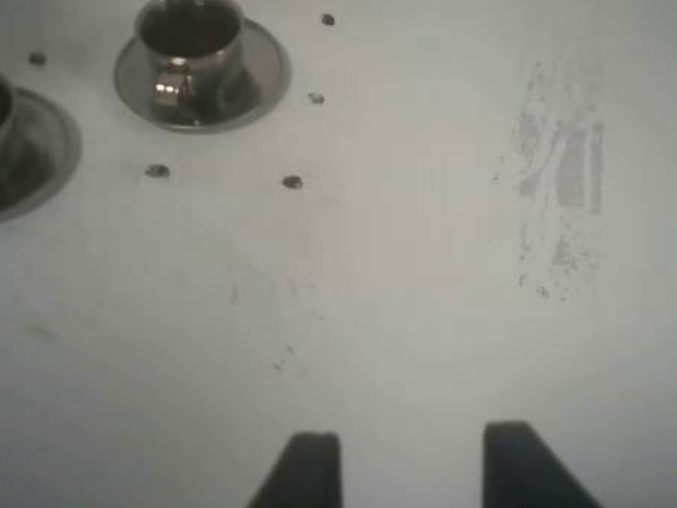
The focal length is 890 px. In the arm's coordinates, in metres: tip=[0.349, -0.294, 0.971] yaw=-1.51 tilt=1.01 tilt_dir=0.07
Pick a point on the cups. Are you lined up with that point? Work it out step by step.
Cups: pixel (193, 48)
Spot straight below the gripper: below the image
Error right in the image ≈ -0.100 m
Error up in the image ≈ 0.318 m
Image right, in the arm's axes = (cos(yaw), sin(yaw)) = (cos(-1.51), sin(-1.51)) = (0.061, -0.998)
Image up, in the arm's axes = (-sin(yaw), cos(yaw)) = (0.998, 0.061)
Move = error right × image right + error up × image up = -0.100 × (0.061, -0.998) + 0.318 × (0.998, 0.061) = (0.311, 0.119) m
Goal = tip + move = (0.349, -0.294) + (0.311, 0.119) = (0.660, -0.175) m
Length of the move = √(0.311² + 0.119²) = 0.333 m
Lined up (within 0.02 m)? 0.333 ≥ 0.02, so no
